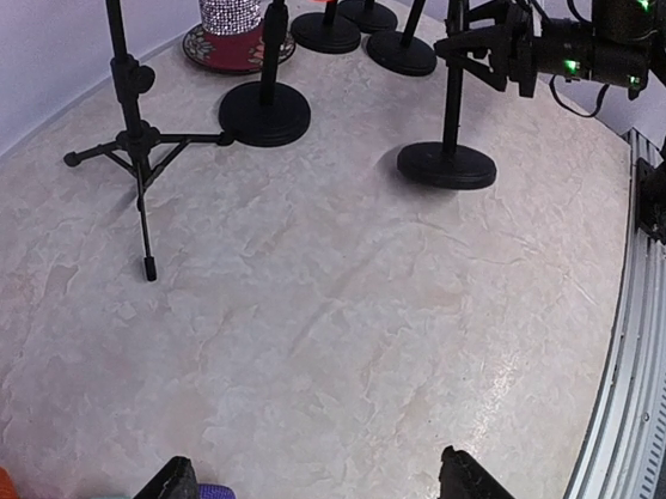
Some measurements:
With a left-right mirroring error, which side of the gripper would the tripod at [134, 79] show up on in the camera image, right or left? Right.
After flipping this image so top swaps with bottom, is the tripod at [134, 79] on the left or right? Left.
